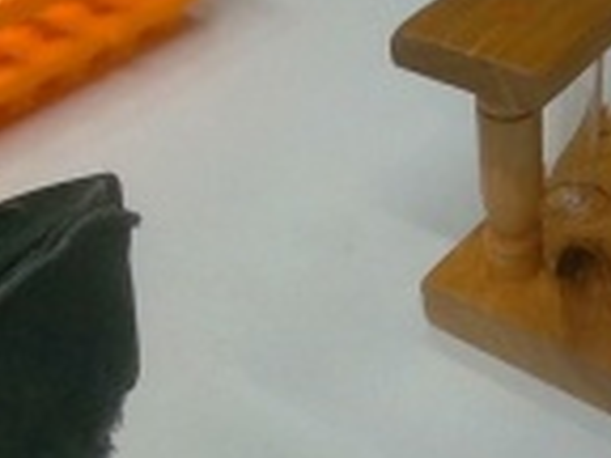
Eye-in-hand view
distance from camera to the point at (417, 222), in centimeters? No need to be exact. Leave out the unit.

27

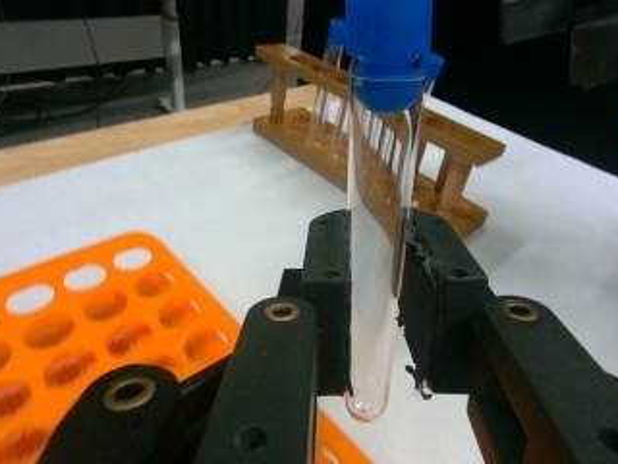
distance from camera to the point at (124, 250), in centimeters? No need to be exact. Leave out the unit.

22

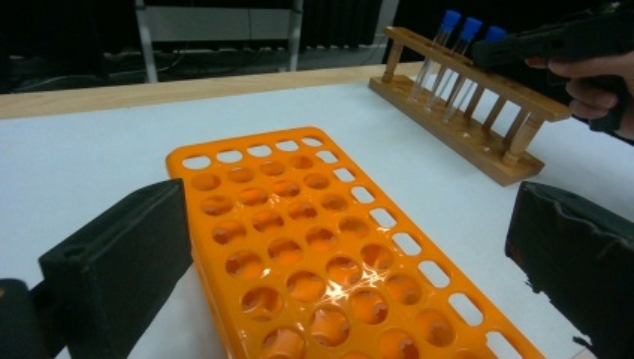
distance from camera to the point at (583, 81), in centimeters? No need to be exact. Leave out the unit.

29

